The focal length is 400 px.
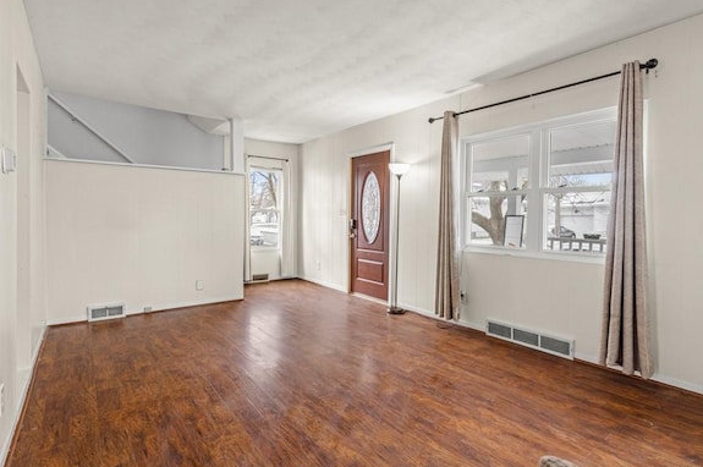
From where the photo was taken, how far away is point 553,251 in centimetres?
364

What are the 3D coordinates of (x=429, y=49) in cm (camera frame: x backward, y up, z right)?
(-328, 154, 66)

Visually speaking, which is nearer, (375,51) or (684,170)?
(684,170)

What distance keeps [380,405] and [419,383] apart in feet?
1.55

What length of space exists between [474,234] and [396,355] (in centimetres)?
167

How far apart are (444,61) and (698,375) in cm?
312

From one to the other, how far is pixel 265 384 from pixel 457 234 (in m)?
2.60

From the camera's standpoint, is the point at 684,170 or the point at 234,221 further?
the point at 234,221

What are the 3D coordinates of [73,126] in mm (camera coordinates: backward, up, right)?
(-5171, 1376, -3557)

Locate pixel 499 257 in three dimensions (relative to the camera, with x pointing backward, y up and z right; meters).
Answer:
(-4.08, -0.25, 1.54)

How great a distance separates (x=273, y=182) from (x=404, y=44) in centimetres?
471

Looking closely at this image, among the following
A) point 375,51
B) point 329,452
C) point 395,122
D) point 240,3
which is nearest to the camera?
point 329,452

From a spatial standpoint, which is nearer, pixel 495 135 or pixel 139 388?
pixel 139 388

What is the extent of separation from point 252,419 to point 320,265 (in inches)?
182

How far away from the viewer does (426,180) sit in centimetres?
487

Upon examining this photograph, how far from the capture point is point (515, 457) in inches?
80.9

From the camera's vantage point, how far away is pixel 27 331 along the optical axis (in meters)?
3.17

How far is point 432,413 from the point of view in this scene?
2.51m

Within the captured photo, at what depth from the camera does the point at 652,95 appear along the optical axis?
294cm

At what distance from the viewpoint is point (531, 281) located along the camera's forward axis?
12.4ft

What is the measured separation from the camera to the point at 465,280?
441cm

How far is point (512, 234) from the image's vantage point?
402cm

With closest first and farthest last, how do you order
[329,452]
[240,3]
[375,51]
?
[329,452]
[240,3]
[375,51]
